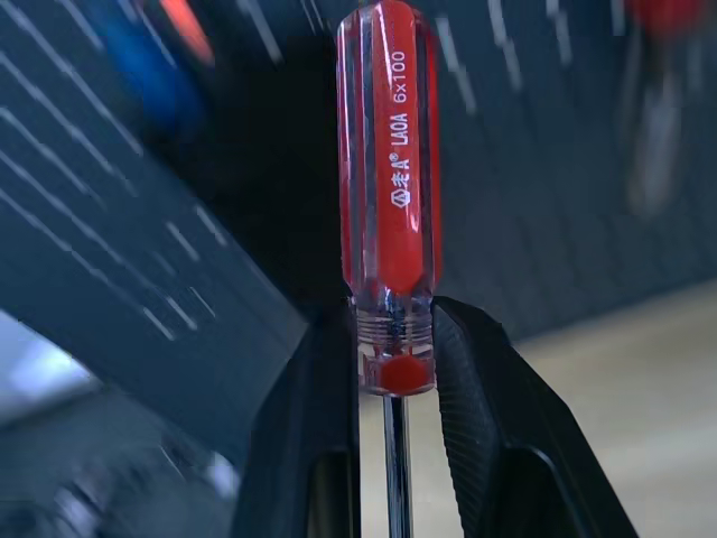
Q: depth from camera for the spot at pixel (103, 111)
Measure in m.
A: Around 0.235 metres.
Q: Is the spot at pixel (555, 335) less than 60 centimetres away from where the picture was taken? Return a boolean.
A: True
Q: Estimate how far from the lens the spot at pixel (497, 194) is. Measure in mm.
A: Around 271 millimetres.
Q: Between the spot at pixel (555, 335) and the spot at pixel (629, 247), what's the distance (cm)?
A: Around 8.8 centimetres.
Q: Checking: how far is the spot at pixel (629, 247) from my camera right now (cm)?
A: Around 29.4 centimetres.
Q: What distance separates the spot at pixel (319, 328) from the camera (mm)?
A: Around 86 millimetres.
